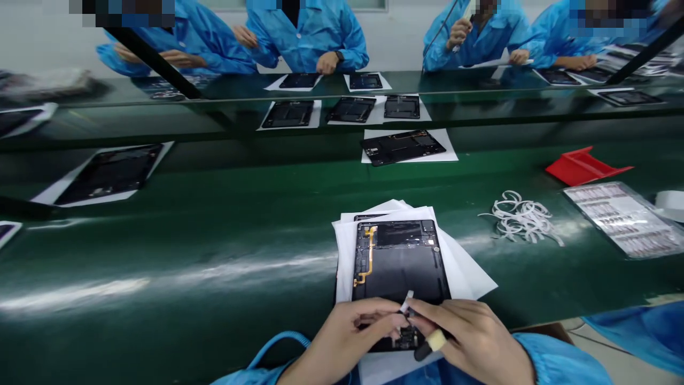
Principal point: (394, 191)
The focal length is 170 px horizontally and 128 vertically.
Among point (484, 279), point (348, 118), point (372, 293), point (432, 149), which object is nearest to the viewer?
point (372, 293)

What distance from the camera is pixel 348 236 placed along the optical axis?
0.322 m

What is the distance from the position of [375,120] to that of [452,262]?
24.35 inches

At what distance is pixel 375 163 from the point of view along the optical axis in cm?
47.6

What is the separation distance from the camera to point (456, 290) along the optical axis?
0.276 metres

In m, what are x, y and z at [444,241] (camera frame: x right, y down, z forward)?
(0.096, 0.129, 0.323)

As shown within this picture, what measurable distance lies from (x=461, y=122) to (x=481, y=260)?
70.4 centimetres

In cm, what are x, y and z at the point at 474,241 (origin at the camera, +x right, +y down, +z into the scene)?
(16.3, 13.8, 34.5)

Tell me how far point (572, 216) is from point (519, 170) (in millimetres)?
187

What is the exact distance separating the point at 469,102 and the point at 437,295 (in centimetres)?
115.9

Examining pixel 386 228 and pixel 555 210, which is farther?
pixel 555 210

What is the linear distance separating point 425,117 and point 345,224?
1.945 feet

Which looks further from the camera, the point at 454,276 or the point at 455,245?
the point at 455,245

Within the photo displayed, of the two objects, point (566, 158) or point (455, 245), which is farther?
point (566, 158)

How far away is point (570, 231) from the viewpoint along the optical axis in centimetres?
36.3

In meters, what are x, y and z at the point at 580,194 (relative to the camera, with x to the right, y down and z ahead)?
(0.458, 0.010, 0.412)

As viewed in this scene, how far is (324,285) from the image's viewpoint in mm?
285

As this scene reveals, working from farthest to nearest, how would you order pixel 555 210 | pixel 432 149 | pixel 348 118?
pixel 348 118 > pixel 432 149 > pixel 555 210

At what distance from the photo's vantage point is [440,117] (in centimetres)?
97.1

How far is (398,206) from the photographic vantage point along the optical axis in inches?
14.52

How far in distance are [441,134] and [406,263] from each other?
0.524 meters

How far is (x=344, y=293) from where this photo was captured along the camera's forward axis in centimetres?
27.5

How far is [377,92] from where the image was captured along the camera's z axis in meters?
0.758
